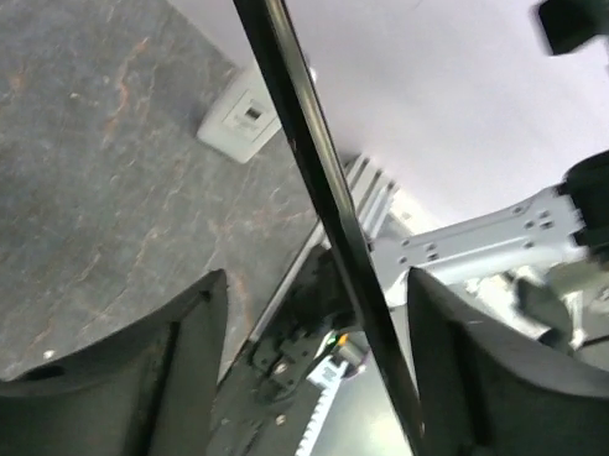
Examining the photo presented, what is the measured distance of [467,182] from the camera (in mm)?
758

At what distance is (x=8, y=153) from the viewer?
48.8cm

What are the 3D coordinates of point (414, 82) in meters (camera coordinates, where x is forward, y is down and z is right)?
(0.678, -0.207, 0.156)

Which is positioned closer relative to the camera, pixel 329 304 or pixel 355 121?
pixel 329 304

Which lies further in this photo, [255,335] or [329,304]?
[255,335]

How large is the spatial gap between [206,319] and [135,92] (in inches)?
21.66

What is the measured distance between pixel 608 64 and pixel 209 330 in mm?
629

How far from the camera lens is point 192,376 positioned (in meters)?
0.106

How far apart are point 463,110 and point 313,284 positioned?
0.334 meters

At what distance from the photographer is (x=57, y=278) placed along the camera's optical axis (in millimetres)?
468

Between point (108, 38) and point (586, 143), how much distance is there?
0.643 m

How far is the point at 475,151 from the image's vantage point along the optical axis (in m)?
0.715

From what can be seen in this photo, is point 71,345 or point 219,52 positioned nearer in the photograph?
point 71,345

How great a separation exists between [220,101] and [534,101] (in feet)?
1.347

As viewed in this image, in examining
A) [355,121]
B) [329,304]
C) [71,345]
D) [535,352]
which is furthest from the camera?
[355,121]

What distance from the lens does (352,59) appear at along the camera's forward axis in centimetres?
69.2

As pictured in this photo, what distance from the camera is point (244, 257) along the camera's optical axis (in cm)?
59.7

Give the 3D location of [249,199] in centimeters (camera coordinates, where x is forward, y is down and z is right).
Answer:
(63.6, -3.7, -7.1)

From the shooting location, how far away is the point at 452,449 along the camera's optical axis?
0.096 metres

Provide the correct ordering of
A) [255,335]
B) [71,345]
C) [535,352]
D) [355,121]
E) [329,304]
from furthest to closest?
[355,121] → [255,335] → [329,304] → [71,345] → [535,352]

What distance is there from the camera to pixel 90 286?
0.483 m

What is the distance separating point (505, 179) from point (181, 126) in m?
0.480

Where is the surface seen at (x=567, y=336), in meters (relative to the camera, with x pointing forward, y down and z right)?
(0.858, 0.197, 0.476)
